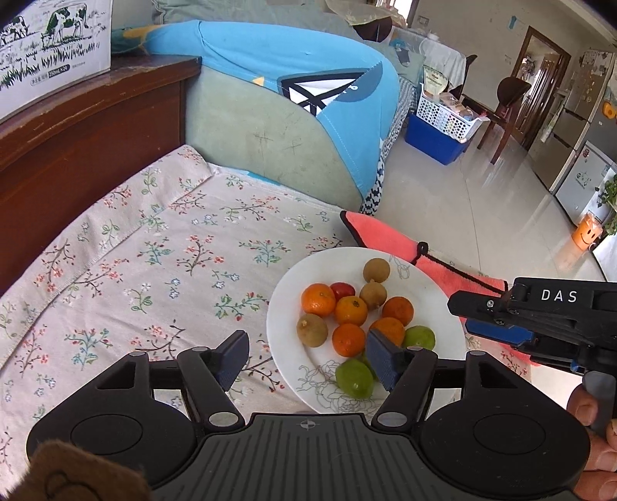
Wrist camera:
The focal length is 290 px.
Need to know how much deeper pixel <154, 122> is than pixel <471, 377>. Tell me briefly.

From the viewpoint, pixel <154, 122> is farther than pixel <471, 377> by approximately 0.8 feet.

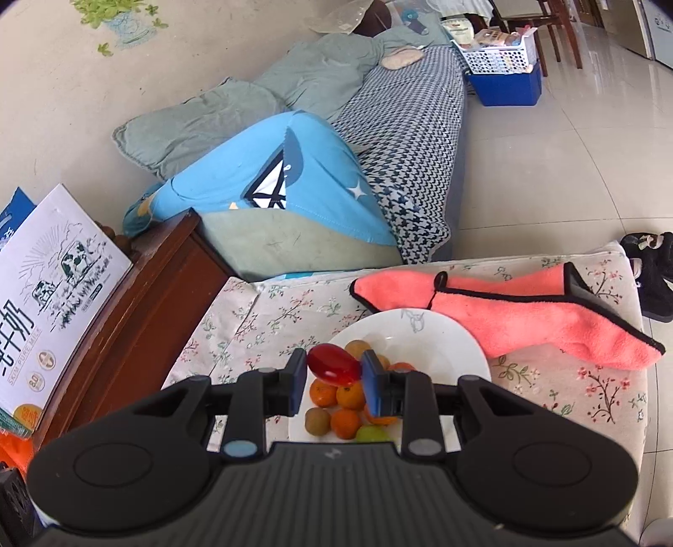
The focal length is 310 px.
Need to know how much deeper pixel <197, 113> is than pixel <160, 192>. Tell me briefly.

From the viewpoint, pixel <197, 113> is farther than pixel <160, 192> by approximately 0.9 feet.

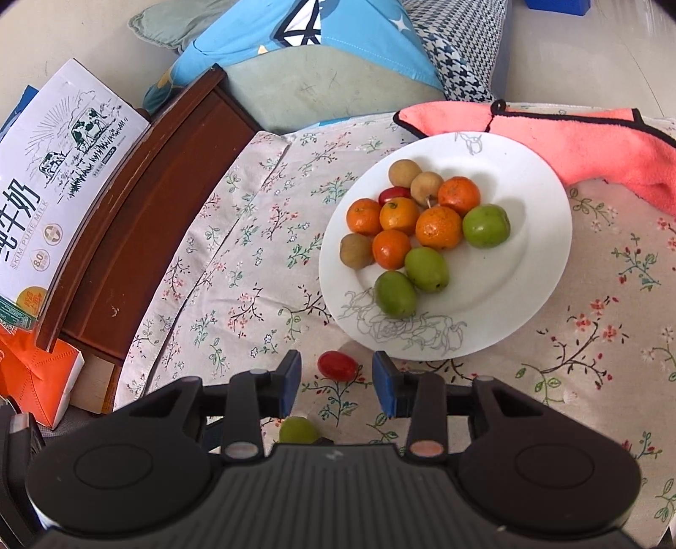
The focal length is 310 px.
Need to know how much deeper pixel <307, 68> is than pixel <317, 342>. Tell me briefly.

From the viewpoint, pixel <307, 68> is farther than pixel <317, 342> by approximately 0.3 feet.

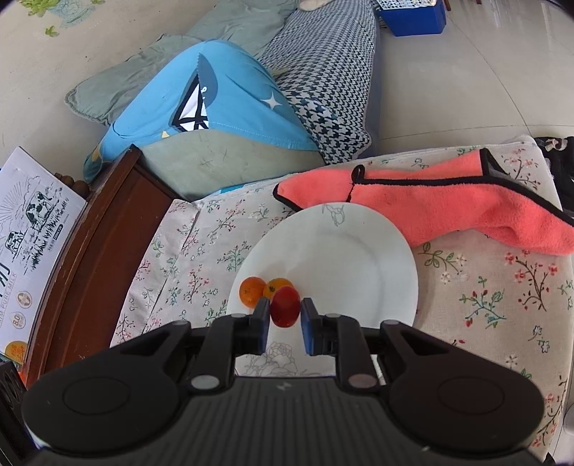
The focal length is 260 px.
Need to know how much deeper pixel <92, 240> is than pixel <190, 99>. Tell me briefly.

From the viewpoint, pixel <92, 240> is farther than pixel <190, 99> by approximately 0.2 feet.

